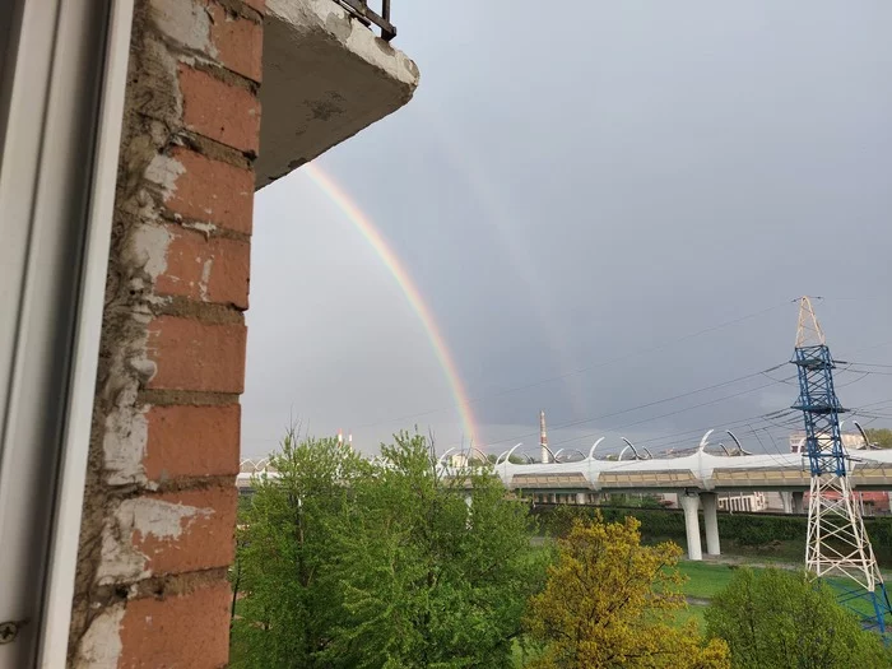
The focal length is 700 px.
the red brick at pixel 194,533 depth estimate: 64.7 centimeters
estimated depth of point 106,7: 64.7 centimeters
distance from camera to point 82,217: 63.9 centimeters
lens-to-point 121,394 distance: 64.2 centimeters
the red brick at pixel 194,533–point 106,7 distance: 49.2 centimeters
